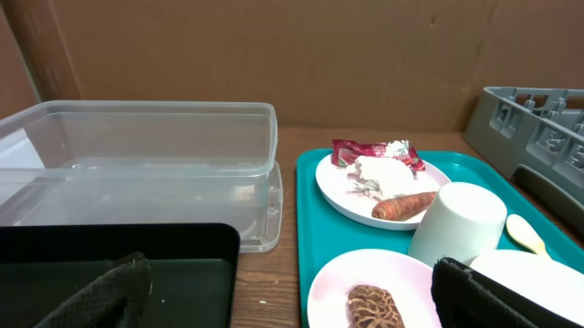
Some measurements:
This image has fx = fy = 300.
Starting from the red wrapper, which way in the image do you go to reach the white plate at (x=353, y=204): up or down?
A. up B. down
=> B
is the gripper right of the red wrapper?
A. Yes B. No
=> B
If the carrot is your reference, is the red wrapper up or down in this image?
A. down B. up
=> B
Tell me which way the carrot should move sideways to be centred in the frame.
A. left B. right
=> A
